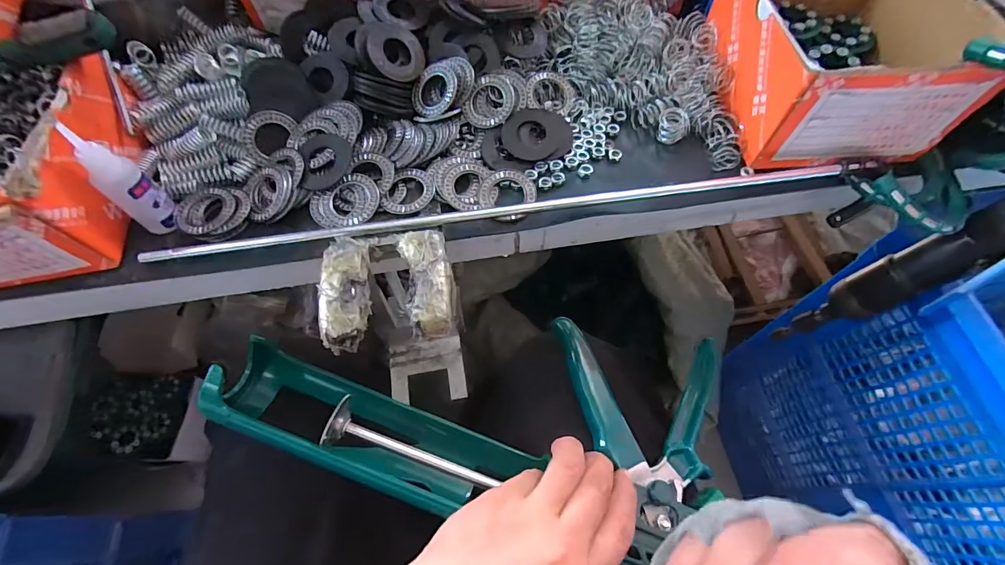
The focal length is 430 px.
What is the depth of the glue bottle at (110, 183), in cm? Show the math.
Edge pixels: (55, 124), (177, 228)
True size ~ 10.0 cm
Size in the image = sqrt((177 - 55)**2 + (228 - 124)**2) = 160 px
Distance = focal length * true size / size in the image = 430 * 10.0 / 160 = 26.9 cm
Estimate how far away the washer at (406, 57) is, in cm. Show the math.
Edge pixels: (366, 53), (424, 53)
True size ~ 4.5 cm
Size in the image = 424 - 366 = 58 px
Distance = focal length * true size / size in the image = 430 * 4.5 / 58 = 33.4 cm
